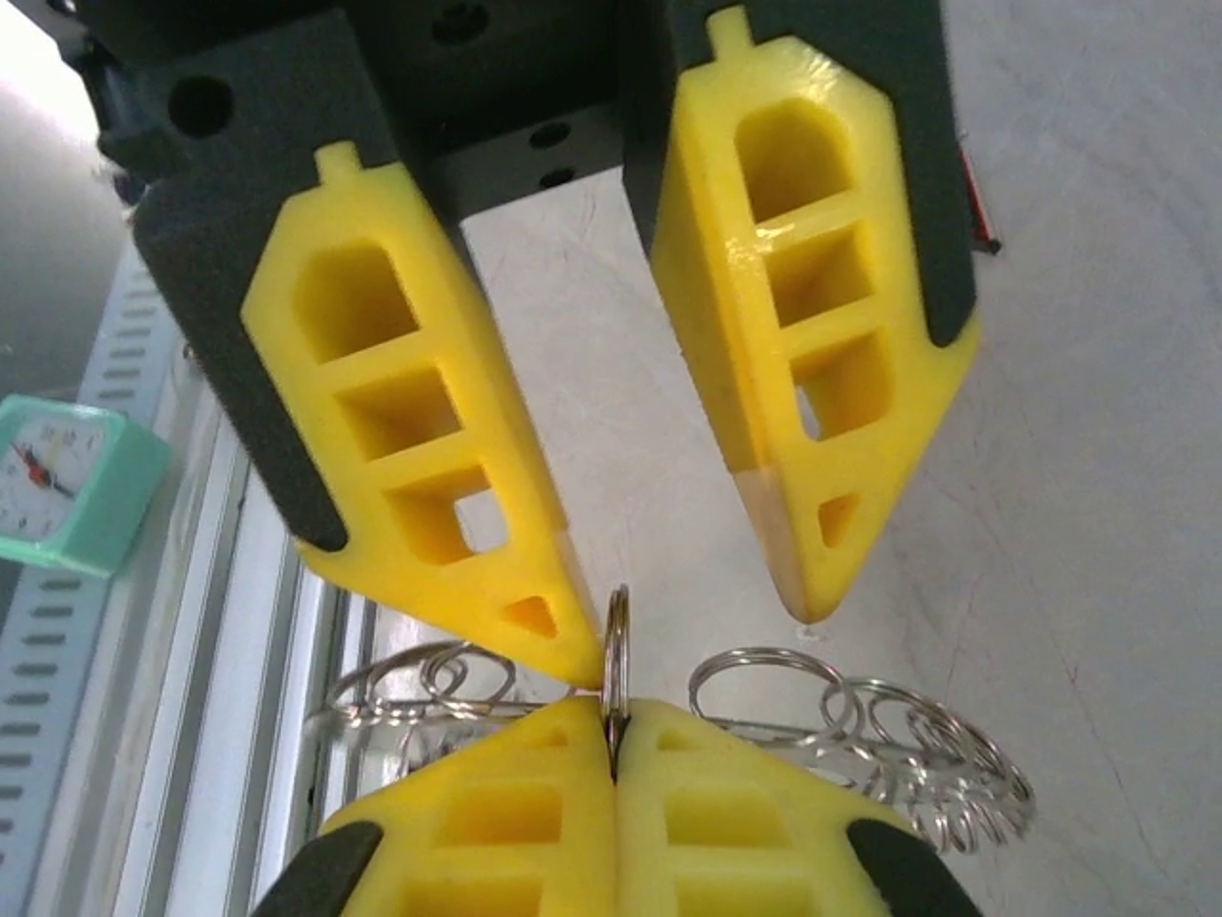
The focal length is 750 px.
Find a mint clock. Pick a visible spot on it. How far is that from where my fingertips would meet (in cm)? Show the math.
Where the fingertips would meet: pixel (614, 744), depth ≈ 9.3 cm
Mint clock: pixel (83, 469), depth ≈ 28.7 cm
Forward = object depth − fingertip depth = 28.7 − 9.3 = 19.4 cm
Right of the fingertips ≈ -20.2 cm
Down from the fingertips ≈ -3.2 cm
Straight-line distance = √(forward² + right² + down²) = √(19.4² + (-20.2)² + (-3.2)²) = 28.2 cm
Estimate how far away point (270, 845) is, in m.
0.258
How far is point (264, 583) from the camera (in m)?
0.296
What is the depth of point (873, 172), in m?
0.075
